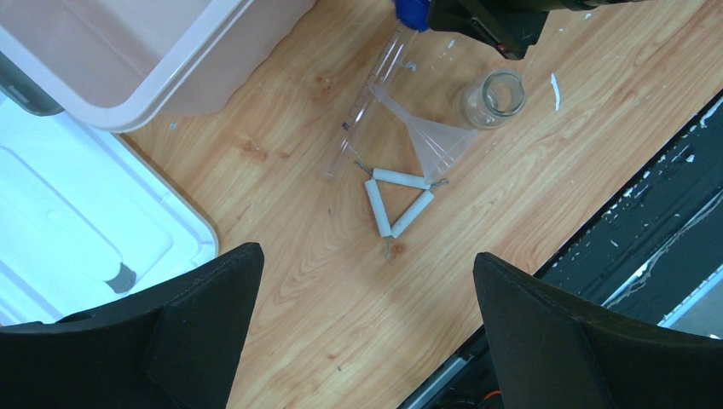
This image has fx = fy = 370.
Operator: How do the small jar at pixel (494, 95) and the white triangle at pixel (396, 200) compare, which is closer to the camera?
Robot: the small jar
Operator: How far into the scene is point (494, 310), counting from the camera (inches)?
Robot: 5 in
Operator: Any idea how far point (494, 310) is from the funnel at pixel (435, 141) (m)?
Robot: 0.22 m
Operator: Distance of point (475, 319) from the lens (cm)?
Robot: 37 cm
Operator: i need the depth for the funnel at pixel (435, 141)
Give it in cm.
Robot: 33 cm
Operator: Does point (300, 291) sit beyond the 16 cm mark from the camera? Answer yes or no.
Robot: yes
